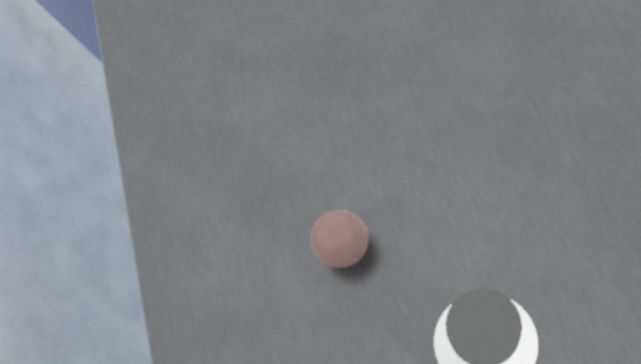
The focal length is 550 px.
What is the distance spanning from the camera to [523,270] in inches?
13.91

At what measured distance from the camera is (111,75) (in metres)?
0.534

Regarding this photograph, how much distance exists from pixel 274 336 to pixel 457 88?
231 mm

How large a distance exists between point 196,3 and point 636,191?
1.355 feet

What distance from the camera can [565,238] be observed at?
35.4cm

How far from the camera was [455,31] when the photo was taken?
44.8cm

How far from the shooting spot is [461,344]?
0.207m

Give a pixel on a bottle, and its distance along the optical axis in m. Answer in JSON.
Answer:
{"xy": [486, 343], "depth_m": 0.205}

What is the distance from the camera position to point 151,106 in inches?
19.89

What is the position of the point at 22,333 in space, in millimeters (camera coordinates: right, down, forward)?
(-339, 176, 664)

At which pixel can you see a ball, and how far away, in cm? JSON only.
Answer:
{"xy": [339, 238], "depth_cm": 36.0}

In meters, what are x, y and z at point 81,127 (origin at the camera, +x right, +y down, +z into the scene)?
(-0.399, -0.089, 0.998)

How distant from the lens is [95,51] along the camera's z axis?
61.35 inches

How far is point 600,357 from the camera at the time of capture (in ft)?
1.041

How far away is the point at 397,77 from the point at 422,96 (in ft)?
0.093
